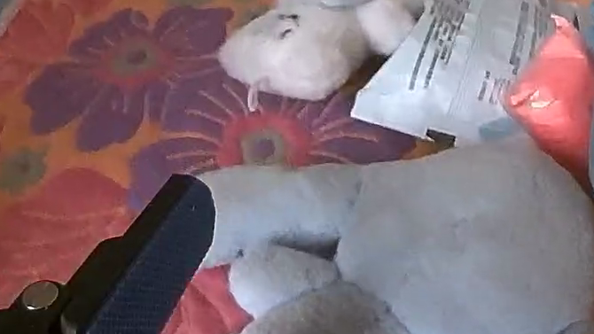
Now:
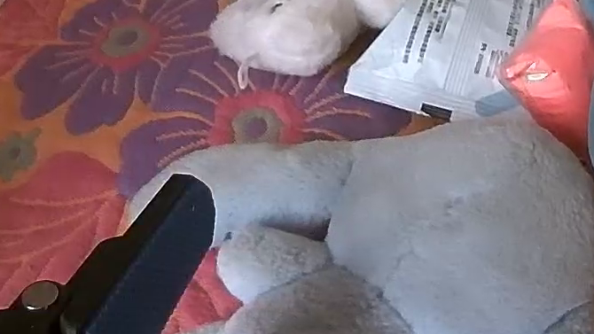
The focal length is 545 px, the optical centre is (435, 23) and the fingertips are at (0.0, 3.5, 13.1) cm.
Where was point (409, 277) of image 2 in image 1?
[415, 293]
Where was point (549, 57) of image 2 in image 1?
[551, 85]
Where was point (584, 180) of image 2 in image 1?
[584, 202]
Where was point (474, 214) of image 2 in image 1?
[478, 234]
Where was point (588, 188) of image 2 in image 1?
[587, 210]
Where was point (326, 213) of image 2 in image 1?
[335, 233]
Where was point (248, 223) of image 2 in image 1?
[259, 241]
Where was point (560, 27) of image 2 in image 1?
[562, 57]
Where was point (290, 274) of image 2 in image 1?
[300, 289]
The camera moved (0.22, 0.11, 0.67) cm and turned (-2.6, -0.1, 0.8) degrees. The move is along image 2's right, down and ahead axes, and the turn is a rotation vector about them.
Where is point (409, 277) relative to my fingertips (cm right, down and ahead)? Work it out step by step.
Match in image 1: (415, 293)
Lens distortion: too large to triangulate
Depth by eye ~ 10.9 cm
Right of the camera ~ -0.6 cm
Down from the camera ~ 5.5 cm
Offset = (right, down, depth) - fingertips = (-0.6, 5.5, 10.9) - (0.0, 3.5, 13.1) = (-0.6, 2.0, -2.2) cm
Would closing now pinch that exact spot? maybe
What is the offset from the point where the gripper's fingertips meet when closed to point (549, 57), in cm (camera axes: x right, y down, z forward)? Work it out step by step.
Match in image 1: (551, 85)
Lens distortion: small
Without the rotation = (551, 85) rotated by (2.6, 0.1, -0.8) degrees = (552, 58)
Shift in x = 552 - 549 = 3 px, too small to triangulate
Depth by eye ~ 16.3 cm
Right of the camera = (x - centre x) * depth / focal length = (549 - 435) * 16.3 / 545 = 3.4 cm
Down from the camera = (y - centre y) * depth / focal length = (57 - 23) * 16.3 / 545 = 1.0 cm
Offset = (right, down, depth) - fingertips = (3.4, 1.0, 16.3) - (0.0, 3.5, 13.1) = (3.4, -2.5, 3.2) cm
Would closing now pinch that exact spot? no
